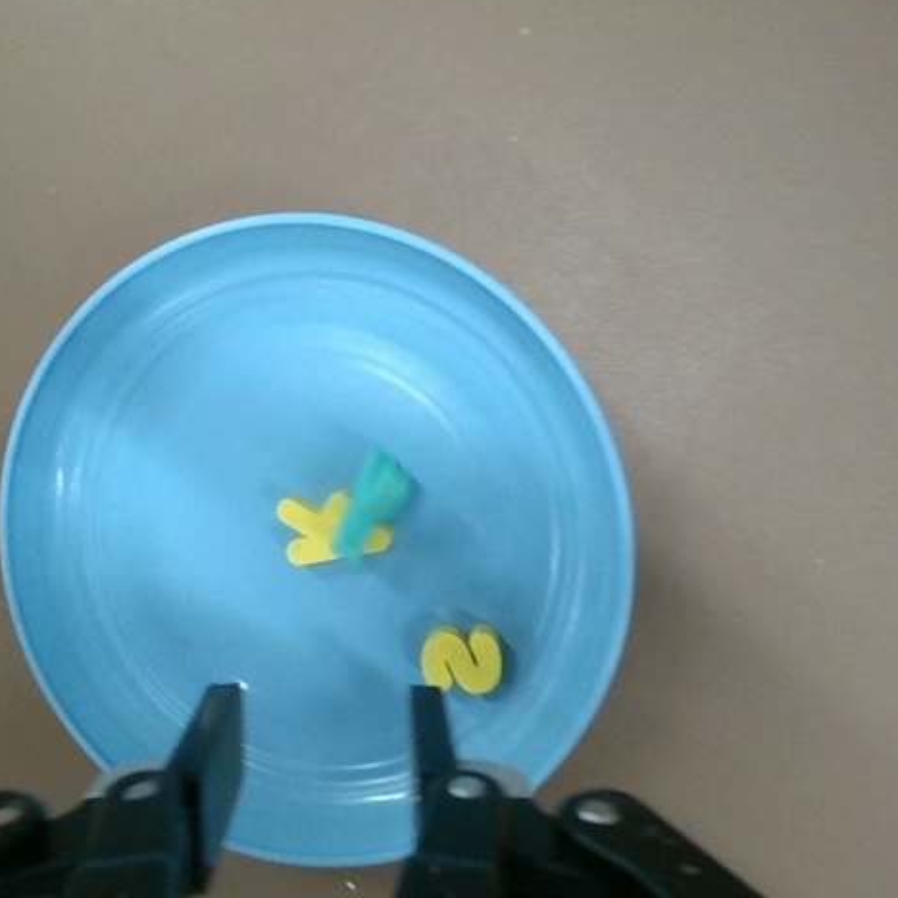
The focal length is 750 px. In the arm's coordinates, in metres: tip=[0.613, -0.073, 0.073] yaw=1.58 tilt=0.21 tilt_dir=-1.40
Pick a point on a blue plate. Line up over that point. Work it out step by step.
Blue plate: pixel (229, 379)
Going straight down, the gripper lands at: (383, 616)
Offset right in the image ≈ -0.048 m
Offset up in the image ≈ 0.073 m
Image right, in the arm's axes = (cos(yaw), sin(yaw)) = (cos(1.58), sin(1.58)) = (-0.009, 1.000)
Image up, in the arm's axes = (-sin(yaw), cos(yaw)) = (-1.000, -0.009)
Move = offset right × image right + offset up × image up = -0.048 × (-0.009, 1.000) + 0.073 × (-1.000, -0.009) = (-0.073, -0.049) m
New position = tip + move = (0.613, -0.073) + (-0.073, -0.049) = (0.540, -0.122) m
Distance to move = √((-0.073)² + (-0.049)²) = 0.088 m
Lined up to begin with (within 0.02 m)? 0.088 ≥ 0.02, so no
